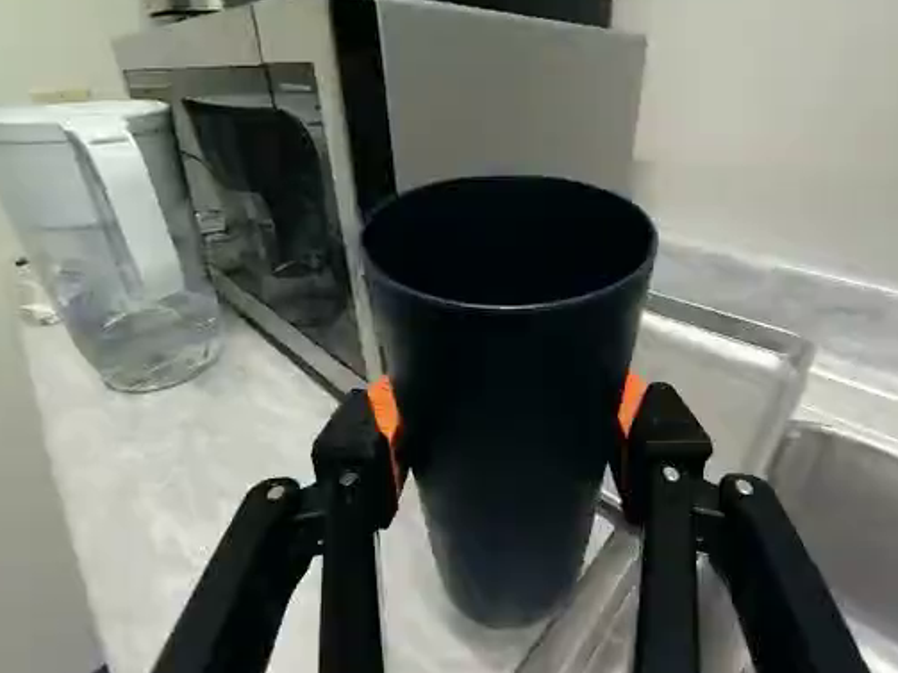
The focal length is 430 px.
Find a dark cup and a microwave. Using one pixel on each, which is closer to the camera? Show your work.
Dark cup: at (507, 279), depth ≈ 17.5 cm
Microwave: at (320, 100), depth ≈ 24.2 cm
Compare the depths: 17.5 < 24.2
Closer to the camera: dark cup
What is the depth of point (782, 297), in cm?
49.5
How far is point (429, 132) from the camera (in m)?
0.278
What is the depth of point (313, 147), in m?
0.269
